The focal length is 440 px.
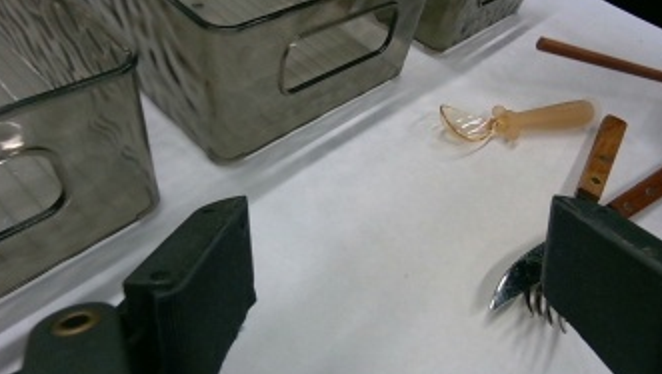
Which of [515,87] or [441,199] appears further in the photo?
[515,87]

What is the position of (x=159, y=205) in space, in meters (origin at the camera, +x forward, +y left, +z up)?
(0.201, 0.077, -0.008)

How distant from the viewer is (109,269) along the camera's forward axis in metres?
0.178

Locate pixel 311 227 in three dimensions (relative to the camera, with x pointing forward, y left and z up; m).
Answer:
(0.206, 0.009, -0.019)

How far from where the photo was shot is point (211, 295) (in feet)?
0.257

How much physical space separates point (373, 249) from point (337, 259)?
18 mm

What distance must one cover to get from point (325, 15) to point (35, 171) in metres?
0.145

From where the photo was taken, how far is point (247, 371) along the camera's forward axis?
6.33 inches

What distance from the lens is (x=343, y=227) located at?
209mm

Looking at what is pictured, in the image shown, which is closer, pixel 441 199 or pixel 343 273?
pixel 343 273

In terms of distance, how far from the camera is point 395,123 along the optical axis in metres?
0.265

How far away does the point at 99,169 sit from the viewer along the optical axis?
0.519 ft

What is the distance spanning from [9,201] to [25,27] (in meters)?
0.083

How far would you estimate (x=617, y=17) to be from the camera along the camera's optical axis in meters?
0.435

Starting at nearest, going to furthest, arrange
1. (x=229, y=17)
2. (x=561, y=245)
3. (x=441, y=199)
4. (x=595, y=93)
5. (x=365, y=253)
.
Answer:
(x=561, y=245) → (x=365, y=253) → (x=441, y=199) → (x=229, y=17) → (x=595, y=93)

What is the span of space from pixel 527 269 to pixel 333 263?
0.091m

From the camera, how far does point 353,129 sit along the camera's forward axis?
10.04 inches

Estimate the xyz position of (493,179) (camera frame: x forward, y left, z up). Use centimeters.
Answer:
(24.7, -9.5, 0.5)

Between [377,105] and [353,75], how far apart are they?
33 mm

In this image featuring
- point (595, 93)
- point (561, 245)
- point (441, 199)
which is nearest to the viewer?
point (561, 245)

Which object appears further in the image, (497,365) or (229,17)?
(229,17)

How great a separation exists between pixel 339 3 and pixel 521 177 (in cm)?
14.6

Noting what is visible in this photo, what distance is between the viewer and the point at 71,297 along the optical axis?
0.168m
